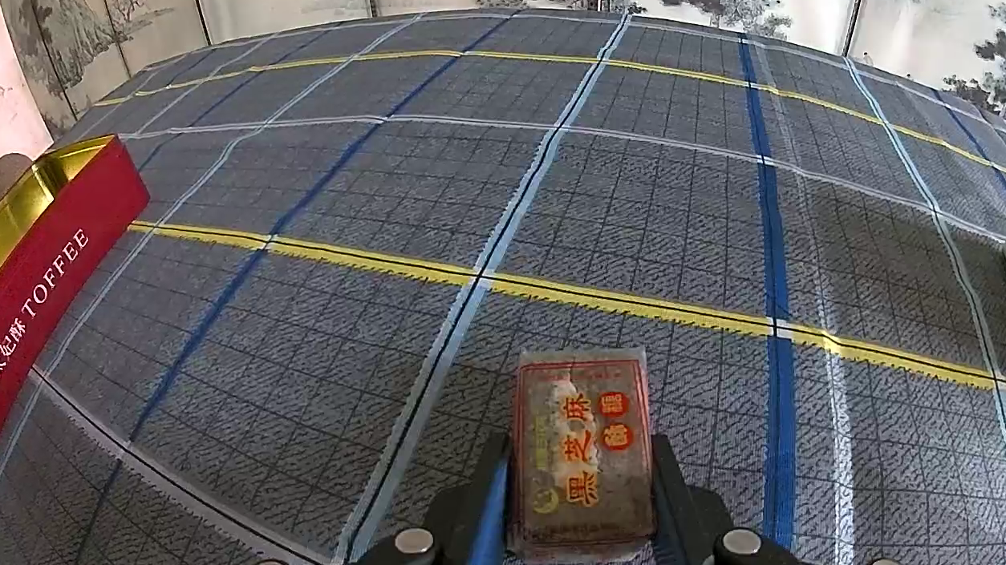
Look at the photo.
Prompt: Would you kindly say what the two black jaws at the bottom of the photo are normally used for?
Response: Gripping and holding objects.

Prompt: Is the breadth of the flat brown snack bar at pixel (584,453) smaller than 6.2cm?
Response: Yes.

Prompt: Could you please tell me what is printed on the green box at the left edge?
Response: The box is red; it says "TOFFEE".

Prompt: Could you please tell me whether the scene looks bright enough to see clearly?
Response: Yes, it's well lit.

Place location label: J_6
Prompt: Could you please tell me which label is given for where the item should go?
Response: The item should go to the location labelled J_6.

